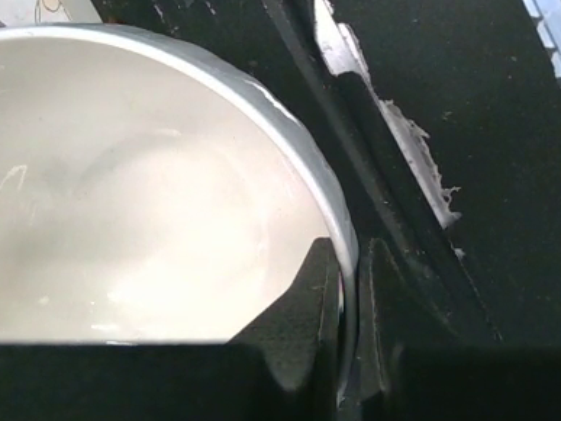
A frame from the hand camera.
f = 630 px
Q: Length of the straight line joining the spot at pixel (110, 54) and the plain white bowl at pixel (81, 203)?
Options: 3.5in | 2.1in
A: 2.1in
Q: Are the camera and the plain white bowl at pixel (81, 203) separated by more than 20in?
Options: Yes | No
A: No
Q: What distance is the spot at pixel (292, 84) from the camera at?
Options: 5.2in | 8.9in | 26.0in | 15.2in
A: 8.9in
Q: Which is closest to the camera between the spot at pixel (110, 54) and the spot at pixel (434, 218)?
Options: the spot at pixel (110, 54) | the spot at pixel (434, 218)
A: the spot at pixel (110, 54)
